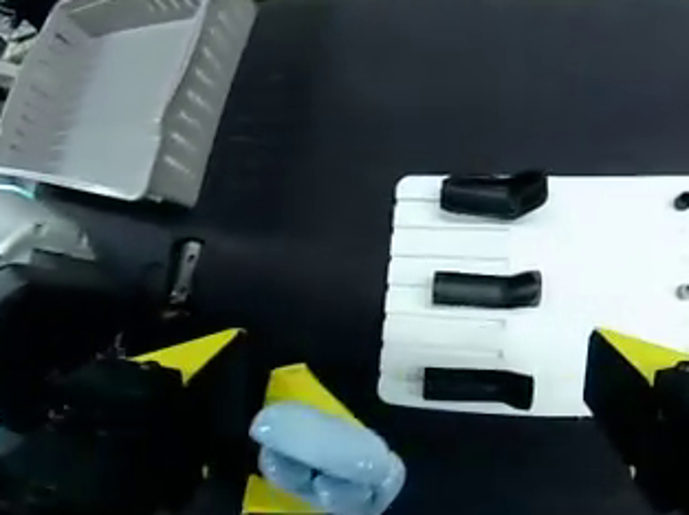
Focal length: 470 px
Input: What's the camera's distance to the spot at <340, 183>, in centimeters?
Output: 34.7 centimeters
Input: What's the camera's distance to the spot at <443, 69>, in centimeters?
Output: 33.3 centimeters
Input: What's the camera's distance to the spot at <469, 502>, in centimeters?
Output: 27.2 centimeters
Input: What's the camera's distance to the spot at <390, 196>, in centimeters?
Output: 32.9 centimeters
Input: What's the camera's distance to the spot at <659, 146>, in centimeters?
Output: 25.9 centimeters
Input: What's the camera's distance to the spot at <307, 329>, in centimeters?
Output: 33.5 centimeters
